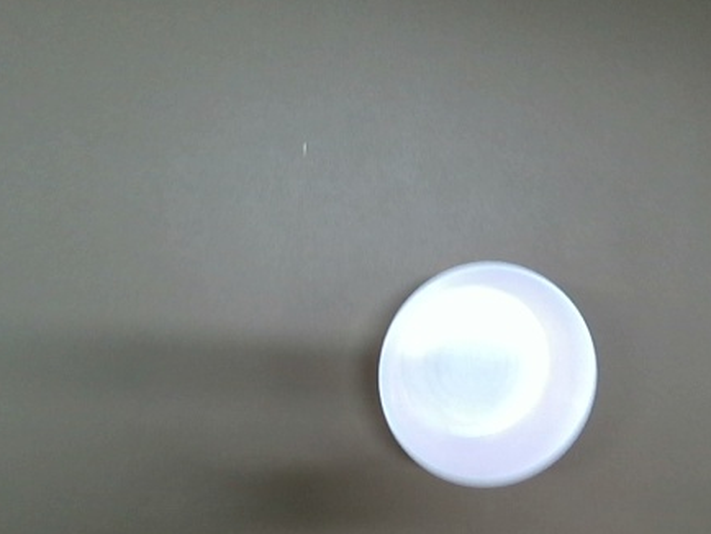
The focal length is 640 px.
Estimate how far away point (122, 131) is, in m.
0.337
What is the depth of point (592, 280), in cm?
38.1
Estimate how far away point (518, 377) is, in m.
0.383
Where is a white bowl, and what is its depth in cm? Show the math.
Pixel: (487, 359)
Opposite edges: (487, 262), (487, 485)
Apparent size = 485 - 262 = 223 px
Real size: about 13.0 cm
Distance from the camera = focal length * real size / apparent size = 640 * 13.0 / 223 = 37.3 cm
